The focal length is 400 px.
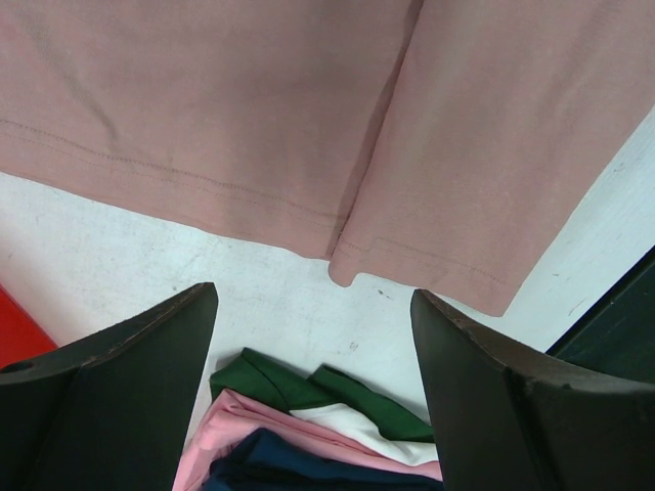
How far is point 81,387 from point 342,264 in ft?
0.583

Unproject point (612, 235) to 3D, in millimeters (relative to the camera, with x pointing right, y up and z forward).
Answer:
(174, 9, 242)

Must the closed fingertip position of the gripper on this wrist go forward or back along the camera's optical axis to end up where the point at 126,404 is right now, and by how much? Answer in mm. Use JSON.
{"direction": "back", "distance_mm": 64}

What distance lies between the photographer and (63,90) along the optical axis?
19.3 centimetres

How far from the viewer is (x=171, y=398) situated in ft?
0.359

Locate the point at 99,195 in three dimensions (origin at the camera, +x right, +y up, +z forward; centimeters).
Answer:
(-12.7, 3.0, 22.4)

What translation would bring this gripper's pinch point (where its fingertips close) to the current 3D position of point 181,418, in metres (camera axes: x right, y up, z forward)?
(-0.037, -0.033, -0.032)

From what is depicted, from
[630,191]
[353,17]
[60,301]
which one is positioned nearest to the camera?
[353,17]

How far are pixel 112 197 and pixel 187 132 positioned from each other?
6.2 centimetres

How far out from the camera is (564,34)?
0.588 ft

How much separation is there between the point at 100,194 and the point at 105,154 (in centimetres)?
2.5

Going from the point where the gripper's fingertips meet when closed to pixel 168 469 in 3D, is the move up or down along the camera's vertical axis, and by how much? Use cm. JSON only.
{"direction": "down", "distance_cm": 4.2}

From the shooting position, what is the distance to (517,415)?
6.6 centimetres

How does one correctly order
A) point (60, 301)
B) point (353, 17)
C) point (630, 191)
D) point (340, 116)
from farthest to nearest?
point (60, 301) > point (630, 191) > point (340, 116) > point (353, 17)

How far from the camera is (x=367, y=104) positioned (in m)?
0.196

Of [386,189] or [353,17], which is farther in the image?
[386,189]

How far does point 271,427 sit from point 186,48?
0.246 metres

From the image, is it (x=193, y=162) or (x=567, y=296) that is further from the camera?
(x=567, y=296)

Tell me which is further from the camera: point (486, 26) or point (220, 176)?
point (220, 176)

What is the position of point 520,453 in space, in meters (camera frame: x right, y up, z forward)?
(0.032, -0.033, 0.065)

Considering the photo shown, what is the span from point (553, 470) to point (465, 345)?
33 mm

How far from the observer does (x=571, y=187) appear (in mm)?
223

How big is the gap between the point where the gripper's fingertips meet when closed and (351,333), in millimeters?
146

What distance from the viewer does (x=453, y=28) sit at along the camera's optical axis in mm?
176

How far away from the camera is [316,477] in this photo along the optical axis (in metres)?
0.293

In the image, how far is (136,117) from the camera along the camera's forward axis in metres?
0.200

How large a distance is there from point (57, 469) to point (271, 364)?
23.5cm
